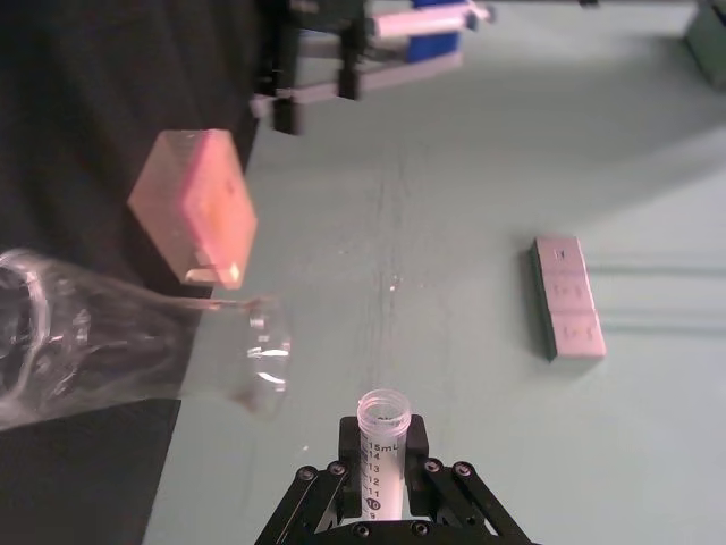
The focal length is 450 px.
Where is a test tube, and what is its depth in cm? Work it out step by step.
Position in the image: (383, 409)
Opposite edges: (361, 454), (404, 454)
Size in pixels = 404 - 361 = 43 px
Real size ≈ 1.4 cm
Distance = focal length · real size / size in pixels = 450 · 1.4 / 43 = 14.7 cm
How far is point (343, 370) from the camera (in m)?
0.796
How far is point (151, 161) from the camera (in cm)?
34.1
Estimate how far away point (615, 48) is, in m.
1.267
